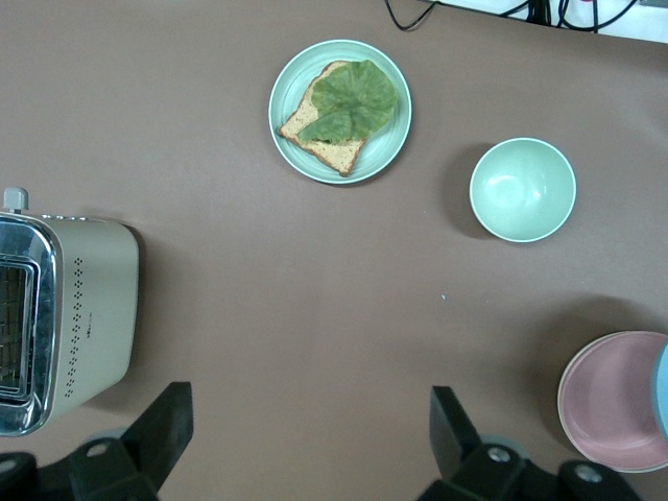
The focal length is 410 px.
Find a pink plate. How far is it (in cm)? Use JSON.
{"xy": [606, 411], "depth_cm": 55.9}
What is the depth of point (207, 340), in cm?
61.1
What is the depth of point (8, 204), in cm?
48.8
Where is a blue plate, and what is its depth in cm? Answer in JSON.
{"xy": [383, 145], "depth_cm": 57.2}
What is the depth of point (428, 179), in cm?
57.8
